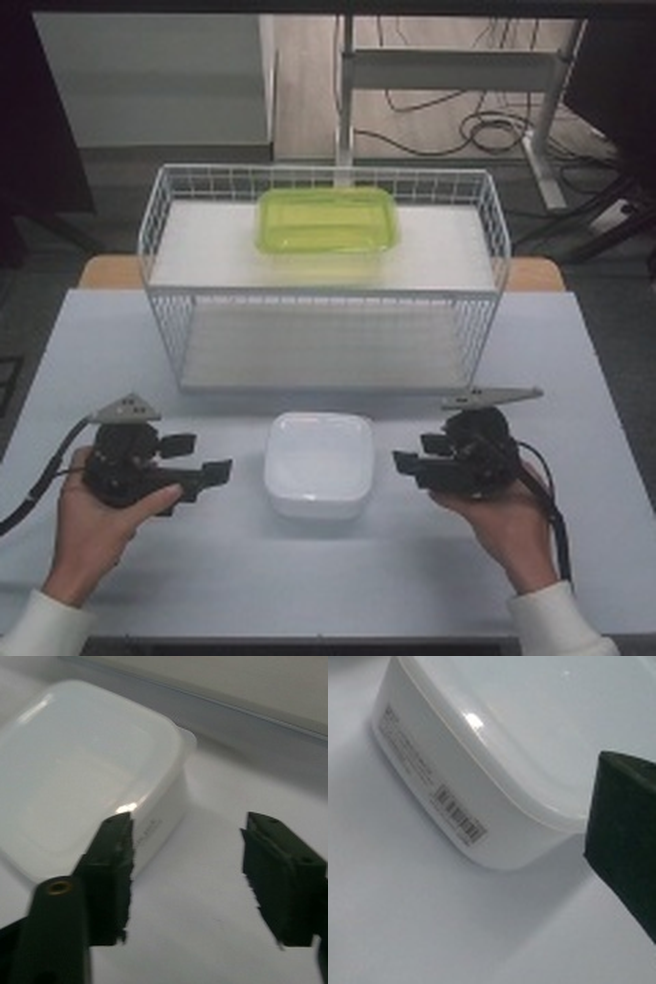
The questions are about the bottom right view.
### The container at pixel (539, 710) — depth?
It's 18.5 cm away.

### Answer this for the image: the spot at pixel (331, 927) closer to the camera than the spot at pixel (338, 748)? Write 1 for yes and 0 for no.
1

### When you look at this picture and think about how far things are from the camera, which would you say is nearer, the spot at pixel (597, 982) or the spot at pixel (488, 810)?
Looks like the spot at pixel (488, 810).

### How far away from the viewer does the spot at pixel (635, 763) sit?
Approximately 10.3 cm.

